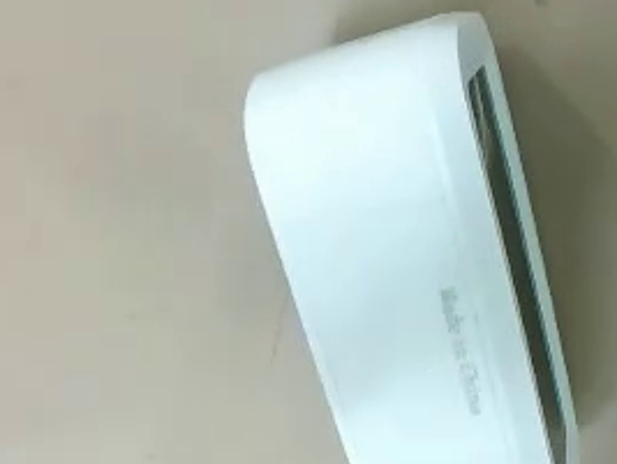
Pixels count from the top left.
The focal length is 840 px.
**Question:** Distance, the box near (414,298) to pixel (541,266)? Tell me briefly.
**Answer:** Approximately 2.2 inches.

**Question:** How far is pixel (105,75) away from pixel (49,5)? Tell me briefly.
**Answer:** Straight line: 1.2 inches.

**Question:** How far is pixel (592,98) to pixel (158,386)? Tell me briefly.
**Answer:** roughly 6.7 inches

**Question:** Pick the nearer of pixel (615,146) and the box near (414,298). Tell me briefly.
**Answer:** I'd say the box near (414,298).

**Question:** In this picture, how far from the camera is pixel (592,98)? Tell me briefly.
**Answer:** About 7.8 inches.

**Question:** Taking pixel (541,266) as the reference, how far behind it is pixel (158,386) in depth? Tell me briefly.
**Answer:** About 2.8 inches further away.

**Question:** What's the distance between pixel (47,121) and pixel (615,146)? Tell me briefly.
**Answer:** roughly 6.8 inches

